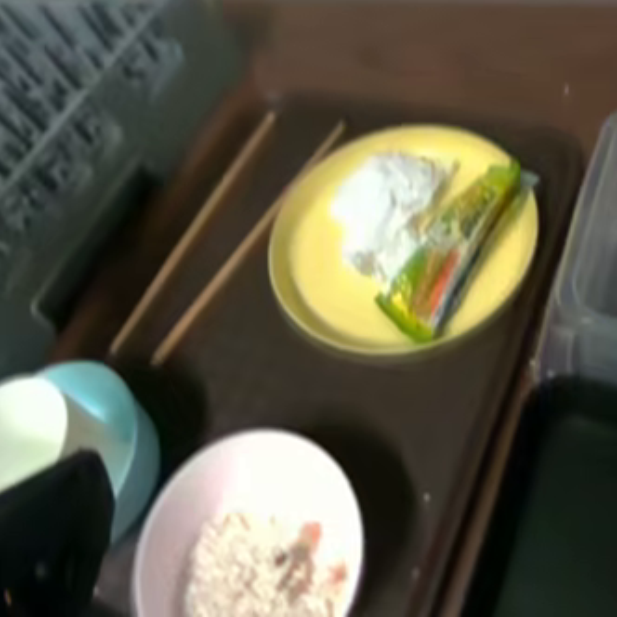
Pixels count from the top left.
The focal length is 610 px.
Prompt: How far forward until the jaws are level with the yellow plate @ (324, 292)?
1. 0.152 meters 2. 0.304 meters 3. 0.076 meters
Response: 2

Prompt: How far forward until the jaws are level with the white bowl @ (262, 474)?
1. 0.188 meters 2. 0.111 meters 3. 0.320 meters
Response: 1

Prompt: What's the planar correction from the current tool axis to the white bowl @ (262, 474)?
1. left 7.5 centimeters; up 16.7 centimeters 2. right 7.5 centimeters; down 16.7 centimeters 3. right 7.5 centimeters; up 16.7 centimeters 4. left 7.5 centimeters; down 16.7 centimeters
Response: 4

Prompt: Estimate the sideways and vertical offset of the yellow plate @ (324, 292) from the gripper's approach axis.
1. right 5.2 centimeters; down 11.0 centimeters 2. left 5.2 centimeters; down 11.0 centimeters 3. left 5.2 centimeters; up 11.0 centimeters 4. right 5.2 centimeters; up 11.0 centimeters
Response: 2

